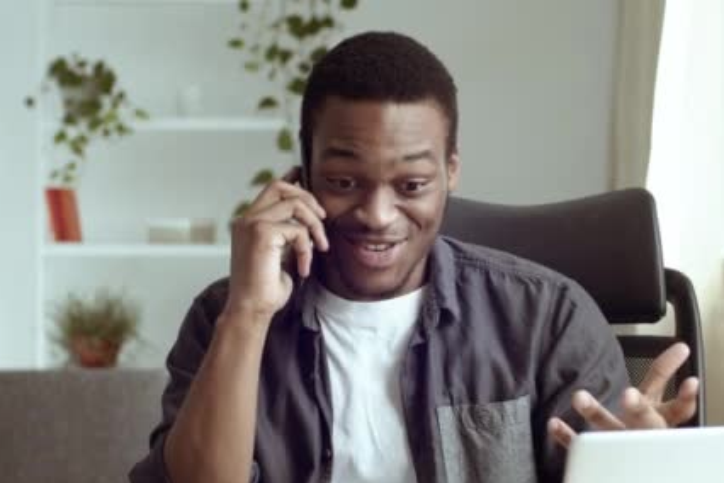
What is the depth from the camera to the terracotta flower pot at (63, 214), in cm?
460.2
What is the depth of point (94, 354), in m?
4.512
